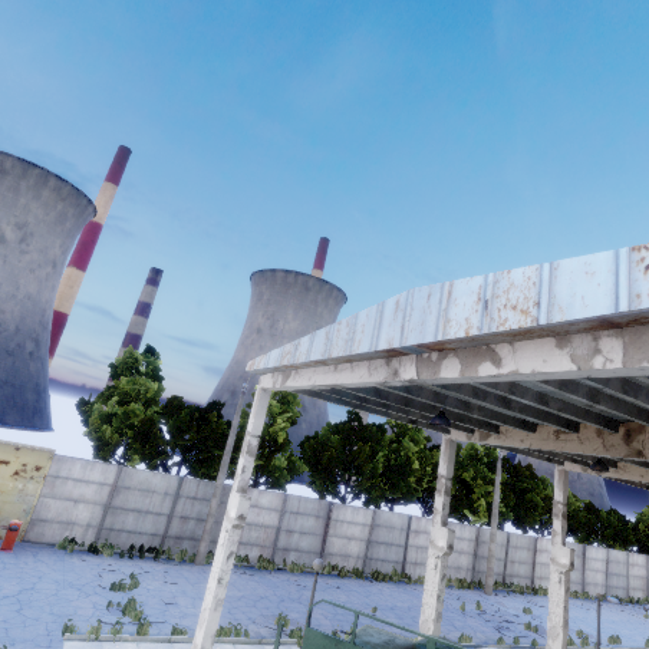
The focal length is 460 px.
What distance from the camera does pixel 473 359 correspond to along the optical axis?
618cm

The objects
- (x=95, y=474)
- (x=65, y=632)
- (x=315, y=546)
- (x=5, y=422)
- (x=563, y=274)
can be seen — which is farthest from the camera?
(x=5, y=422)

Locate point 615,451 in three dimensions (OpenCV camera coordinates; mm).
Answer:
(6905, 3006, 11016)

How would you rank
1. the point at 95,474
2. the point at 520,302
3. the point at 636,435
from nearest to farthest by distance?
the point at 520,302
the point at 636,435
the point at 95,474

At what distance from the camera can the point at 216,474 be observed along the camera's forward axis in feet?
90.7

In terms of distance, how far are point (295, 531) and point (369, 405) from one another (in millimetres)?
16602

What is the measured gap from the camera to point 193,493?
79.0 feet

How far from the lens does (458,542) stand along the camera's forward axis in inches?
1260

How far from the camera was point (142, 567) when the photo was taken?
20.6 m

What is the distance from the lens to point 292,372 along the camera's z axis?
11285mm

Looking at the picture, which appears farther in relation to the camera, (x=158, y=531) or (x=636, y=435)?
(x=158, y=531)

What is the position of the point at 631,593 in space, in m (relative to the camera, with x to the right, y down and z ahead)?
(26.09, 22.85, 40.01)

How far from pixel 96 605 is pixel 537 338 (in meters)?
17.3

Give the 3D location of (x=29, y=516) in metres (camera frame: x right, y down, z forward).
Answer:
(-13.08, 8.49, 20.84)

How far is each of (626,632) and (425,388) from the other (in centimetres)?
2875

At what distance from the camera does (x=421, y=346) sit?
6766mm

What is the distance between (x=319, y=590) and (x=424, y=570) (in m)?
10.3

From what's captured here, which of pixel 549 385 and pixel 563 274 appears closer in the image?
pixel 563 274

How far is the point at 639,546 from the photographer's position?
46716 mm

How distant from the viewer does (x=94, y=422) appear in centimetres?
3001

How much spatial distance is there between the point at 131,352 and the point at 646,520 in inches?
2134

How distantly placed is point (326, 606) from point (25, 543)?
531 inches

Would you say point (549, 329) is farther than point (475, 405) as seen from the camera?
No
